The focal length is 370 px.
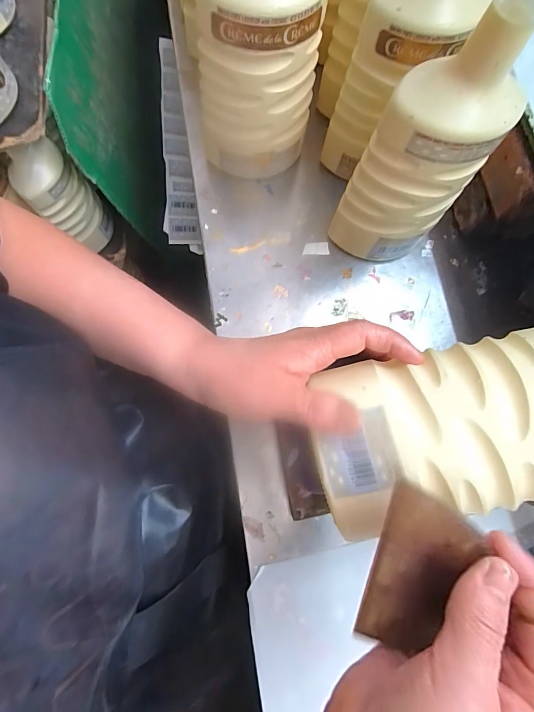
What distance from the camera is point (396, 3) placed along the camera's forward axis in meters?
0.237

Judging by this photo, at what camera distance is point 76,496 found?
189mm

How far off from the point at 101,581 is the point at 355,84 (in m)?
0.399

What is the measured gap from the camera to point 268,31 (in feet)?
0.805

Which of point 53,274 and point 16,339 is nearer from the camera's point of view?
point 16,339

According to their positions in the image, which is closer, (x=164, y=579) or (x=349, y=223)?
(x=164, y=579)

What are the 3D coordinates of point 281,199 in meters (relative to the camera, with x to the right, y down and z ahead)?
(0.017, -0.174, 0.391)

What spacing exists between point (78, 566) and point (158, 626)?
0.123 m

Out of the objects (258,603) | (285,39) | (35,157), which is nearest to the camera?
(285,39)

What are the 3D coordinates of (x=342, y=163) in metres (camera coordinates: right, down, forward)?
(0.083, -0.211, 0.380)

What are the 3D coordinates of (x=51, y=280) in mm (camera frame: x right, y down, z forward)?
(-151, -55, 262)

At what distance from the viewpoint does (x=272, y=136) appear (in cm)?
33.5

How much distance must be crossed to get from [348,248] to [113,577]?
32.7 cm

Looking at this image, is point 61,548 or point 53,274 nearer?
point 61,548

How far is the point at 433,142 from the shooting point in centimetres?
22.8

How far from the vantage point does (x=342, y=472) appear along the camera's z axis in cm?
22.5

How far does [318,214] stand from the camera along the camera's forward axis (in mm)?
394

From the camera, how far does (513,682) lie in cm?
16.7

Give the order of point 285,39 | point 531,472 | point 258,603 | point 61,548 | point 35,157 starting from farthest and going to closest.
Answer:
1. point 35,157
2. point 258,603
3. point 285,39
4. point 531,472
5. point 61,548

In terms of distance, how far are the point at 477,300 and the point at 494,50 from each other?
0.797 ft

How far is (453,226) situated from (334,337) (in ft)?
0.879

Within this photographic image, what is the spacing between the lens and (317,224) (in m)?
0.389
